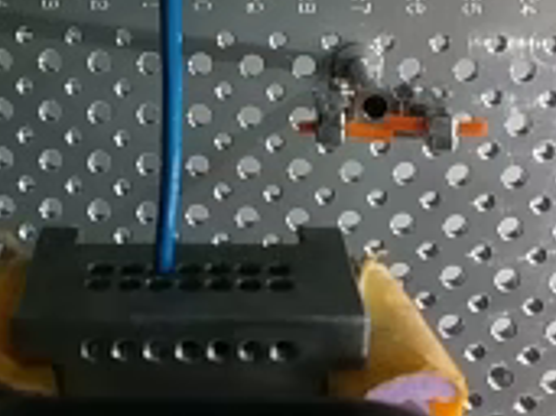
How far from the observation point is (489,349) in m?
0.397

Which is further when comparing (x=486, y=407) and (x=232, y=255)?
(x=486, y=407)

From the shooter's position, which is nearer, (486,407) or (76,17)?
(76,17)

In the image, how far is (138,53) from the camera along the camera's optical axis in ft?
1.231

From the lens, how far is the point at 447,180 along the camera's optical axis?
0.383 metres

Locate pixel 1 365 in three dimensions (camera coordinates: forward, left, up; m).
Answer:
(0.113, 0.032, -0.019)

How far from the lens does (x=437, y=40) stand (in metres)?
0.374

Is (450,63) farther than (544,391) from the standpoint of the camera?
No

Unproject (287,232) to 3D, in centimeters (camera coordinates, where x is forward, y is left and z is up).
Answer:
(38.9, -0.4, -1.0)

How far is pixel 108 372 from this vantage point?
116mm

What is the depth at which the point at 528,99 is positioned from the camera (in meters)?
0.375

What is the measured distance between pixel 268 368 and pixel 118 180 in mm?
278

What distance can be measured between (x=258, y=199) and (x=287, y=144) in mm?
25

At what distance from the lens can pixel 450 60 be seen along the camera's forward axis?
0.373 metres

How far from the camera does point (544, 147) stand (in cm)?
38.4

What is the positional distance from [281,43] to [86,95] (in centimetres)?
7.9

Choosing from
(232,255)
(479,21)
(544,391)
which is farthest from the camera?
(544,391)

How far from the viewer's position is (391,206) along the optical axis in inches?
15.17

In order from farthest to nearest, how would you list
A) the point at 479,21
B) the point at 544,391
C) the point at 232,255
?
the point at 544,391 > the point at 479,21 > the point at 232,255

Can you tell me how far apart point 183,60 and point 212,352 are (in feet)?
0.885

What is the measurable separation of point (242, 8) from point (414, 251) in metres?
0.116

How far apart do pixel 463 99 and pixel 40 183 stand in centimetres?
16.8

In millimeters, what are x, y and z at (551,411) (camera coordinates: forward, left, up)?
(402, -106, -79)
